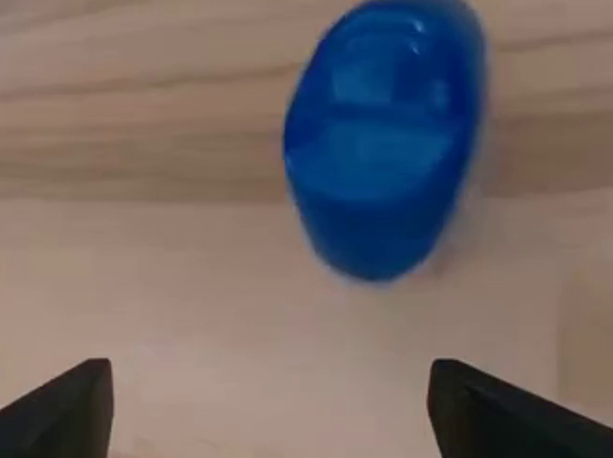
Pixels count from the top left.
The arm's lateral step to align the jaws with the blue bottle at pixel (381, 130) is 2.3 centimeters right.
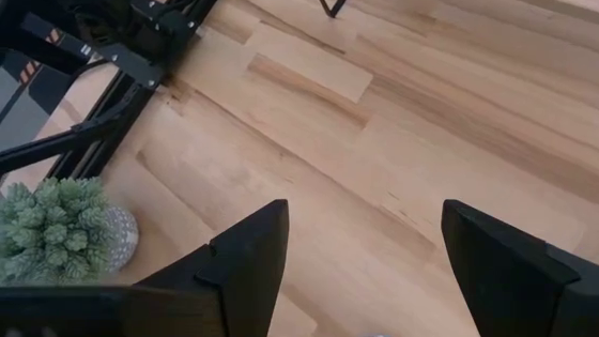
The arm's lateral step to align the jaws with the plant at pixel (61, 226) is 31.2 centimeters left.
